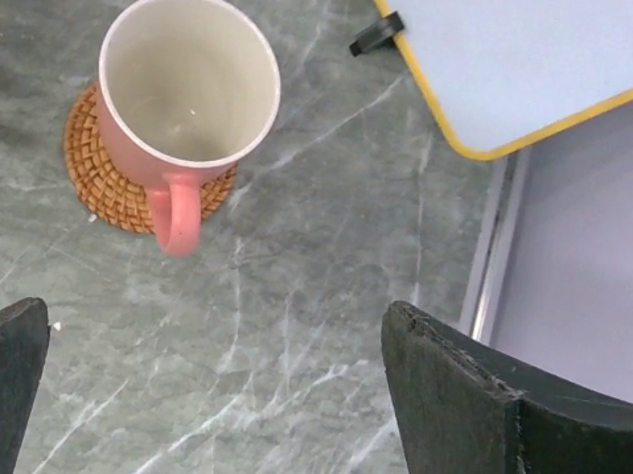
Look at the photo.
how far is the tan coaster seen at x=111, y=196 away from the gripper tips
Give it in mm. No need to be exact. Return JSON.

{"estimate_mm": 211}

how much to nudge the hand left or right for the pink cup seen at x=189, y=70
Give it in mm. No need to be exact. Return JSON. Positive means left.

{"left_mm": 21}

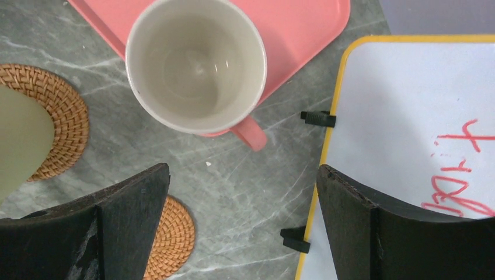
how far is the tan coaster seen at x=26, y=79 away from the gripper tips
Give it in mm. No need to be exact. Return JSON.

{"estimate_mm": 199}

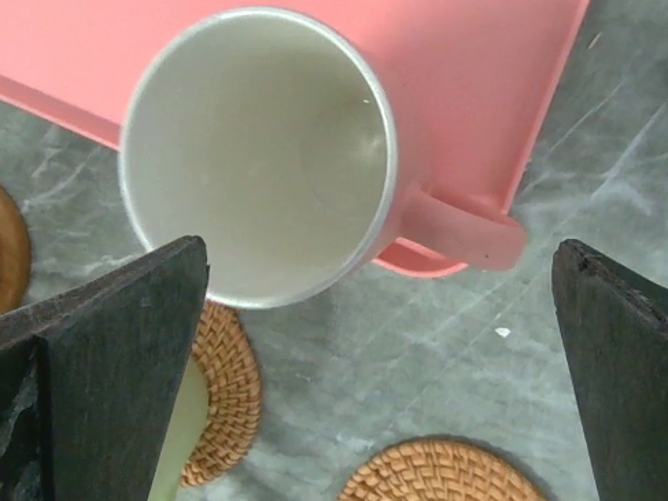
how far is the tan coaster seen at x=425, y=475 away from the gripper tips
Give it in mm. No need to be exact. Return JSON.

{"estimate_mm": 155}

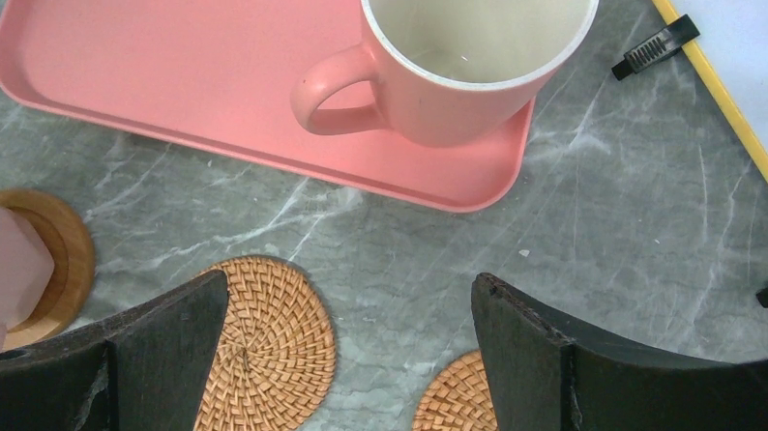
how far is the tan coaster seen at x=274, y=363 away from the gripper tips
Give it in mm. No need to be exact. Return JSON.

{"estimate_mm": 102}

